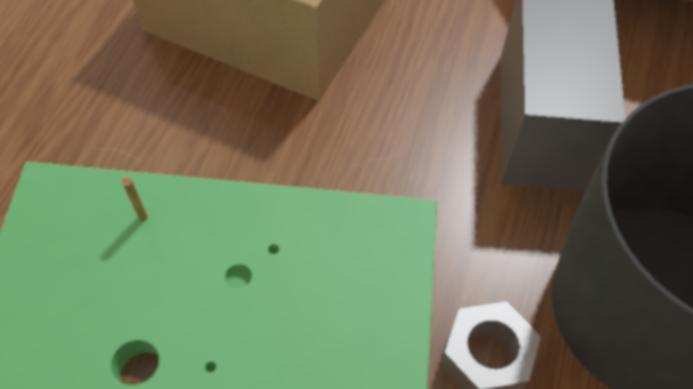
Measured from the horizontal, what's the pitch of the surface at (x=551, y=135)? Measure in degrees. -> 90
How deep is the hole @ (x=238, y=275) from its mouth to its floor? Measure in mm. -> 5
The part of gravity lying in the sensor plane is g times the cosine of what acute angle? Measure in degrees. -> 57
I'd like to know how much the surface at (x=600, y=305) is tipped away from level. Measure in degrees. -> 88
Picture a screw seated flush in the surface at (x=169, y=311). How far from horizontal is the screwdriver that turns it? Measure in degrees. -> 90
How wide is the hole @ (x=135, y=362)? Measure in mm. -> 18
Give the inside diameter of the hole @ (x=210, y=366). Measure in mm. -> 4
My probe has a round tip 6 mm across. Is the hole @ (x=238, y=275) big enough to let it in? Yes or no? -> yes
